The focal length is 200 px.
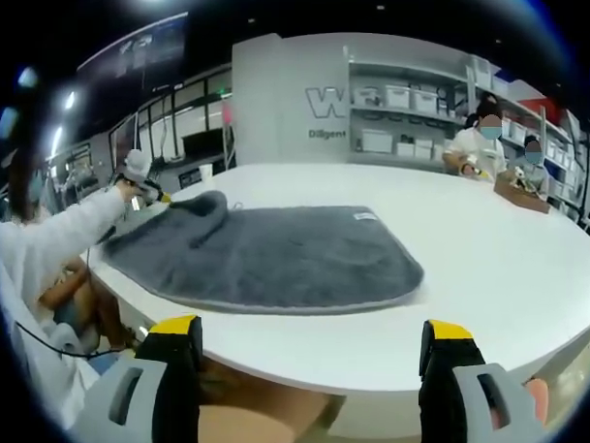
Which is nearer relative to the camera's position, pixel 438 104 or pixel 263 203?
pixel 263 203

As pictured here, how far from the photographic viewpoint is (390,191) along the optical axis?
2.157 ft

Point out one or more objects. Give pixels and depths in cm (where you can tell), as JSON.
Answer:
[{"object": "brown box", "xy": [519, 194]}, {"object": "dark grey towel", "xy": [275, 250], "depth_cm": 34.5}, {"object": "small label", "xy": [362, 215], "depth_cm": 45.9}, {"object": "white round table", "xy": [488, 268]}]

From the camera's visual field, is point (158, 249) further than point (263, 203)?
No

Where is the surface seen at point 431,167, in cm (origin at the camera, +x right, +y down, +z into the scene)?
(167.6, -69.2, 207.1)

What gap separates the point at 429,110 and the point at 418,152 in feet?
1.958

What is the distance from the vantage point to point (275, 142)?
110.14 inches

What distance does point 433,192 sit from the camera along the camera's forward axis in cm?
65.3

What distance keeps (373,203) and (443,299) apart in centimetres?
38.0

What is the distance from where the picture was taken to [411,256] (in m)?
0.293

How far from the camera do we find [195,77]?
287.0cm

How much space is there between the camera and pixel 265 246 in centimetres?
35.6

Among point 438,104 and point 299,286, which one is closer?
point 299,286

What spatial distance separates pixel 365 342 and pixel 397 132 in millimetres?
2880

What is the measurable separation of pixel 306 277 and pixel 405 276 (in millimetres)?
143

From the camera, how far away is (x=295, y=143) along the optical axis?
2797mm

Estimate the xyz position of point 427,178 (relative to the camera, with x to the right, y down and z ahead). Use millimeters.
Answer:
(666, -223, 866)

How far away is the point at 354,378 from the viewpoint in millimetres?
144
